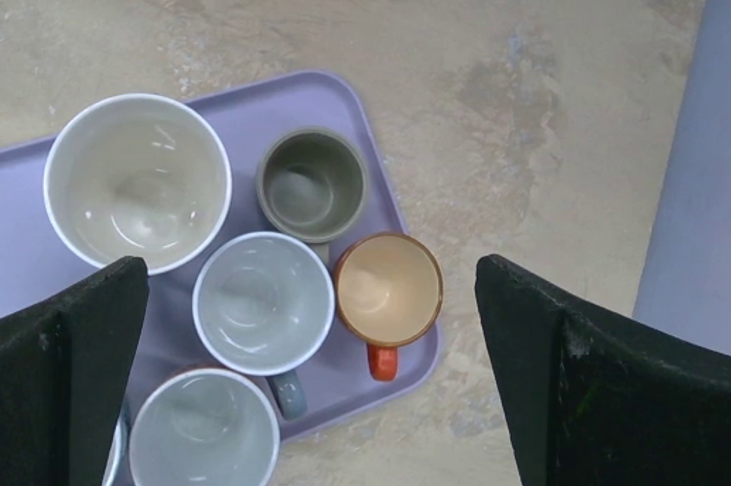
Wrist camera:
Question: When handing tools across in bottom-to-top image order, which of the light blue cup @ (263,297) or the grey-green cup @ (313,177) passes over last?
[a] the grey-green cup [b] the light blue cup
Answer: a

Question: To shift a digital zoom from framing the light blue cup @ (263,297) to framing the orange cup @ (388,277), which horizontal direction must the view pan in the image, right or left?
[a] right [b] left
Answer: a

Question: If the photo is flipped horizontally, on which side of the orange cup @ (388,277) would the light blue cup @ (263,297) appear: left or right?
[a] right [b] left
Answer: a

